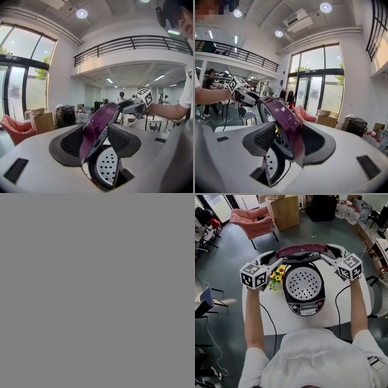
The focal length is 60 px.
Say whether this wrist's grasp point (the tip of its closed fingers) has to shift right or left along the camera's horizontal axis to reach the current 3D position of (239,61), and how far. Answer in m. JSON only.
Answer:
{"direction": "left", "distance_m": 3.131}

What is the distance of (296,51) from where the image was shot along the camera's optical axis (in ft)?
11.768

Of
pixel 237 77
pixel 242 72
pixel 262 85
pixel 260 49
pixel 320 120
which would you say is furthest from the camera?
pixel 262 85

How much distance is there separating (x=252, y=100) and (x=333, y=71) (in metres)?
3.222

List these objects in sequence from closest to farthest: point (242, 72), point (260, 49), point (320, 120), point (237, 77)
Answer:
point (237, 77) < point (320, 120) < point (260, 49) < point (242, 72)

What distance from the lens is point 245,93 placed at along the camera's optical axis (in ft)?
0.778

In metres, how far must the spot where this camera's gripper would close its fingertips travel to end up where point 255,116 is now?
1.780

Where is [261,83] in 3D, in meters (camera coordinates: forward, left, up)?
(5.935, 3.364, 1.434)

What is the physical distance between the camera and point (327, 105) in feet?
8.015

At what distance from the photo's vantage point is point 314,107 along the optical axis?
2841 mm

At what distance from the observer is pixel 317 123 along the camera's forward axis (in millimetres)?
1448

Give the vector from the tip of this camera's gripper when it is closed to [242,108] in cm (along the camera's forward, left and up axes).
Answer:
(101.3, 119.5, -26.4)

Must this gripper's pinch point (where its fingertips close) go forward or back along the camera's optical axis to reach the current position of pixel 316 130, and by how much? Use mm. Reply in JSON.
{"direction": "back", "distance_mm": 55}

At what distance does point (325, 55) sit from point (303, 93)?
2491mm

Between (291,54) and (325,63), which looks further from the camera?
(291,54)

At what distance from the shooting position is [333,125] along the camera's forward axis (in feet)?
4.150

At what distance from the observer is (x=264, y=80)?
581.0cm

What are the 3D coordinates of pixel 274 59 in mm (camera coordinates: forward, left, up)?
(4308, 1433, 3200)

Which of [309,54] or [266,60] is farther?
[266,60]

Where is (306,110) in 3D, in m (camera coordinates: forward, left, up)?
(3.093, -0.849, -0.764)

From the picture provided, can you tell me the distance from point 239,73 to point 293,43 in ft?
18.662

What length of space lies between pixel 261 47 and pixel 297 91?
445.2 cm

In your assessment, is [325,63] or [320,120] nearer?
[320,120]

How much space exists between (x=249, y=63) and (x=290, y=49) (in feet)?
10.171

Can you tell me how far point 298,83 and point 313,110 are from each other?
1886 millimetres

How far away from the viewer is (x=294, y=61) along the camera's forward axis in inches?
155.32

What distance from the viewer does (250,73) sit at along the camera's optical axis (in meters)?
4.336
